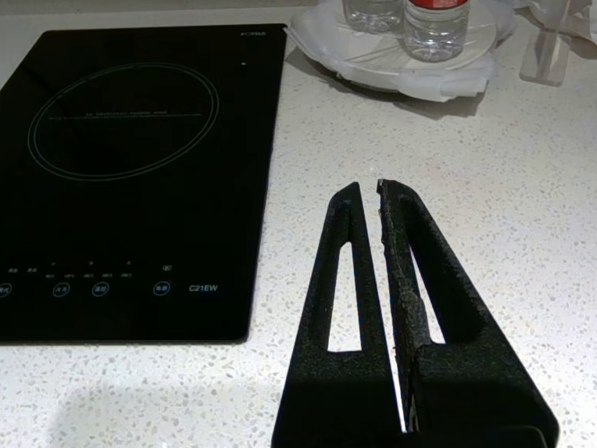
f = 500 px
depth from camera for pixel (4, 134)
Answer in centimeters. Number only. 51.1
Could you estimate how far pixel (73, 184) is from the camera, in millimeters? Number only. 457
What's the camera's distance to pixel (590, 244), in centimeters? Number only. 37.5
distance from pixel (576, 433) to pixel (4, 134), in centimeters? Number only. 54.7
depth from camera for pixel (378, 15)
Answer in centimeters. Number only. 52.1
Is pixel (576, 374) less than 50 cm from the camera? Yes
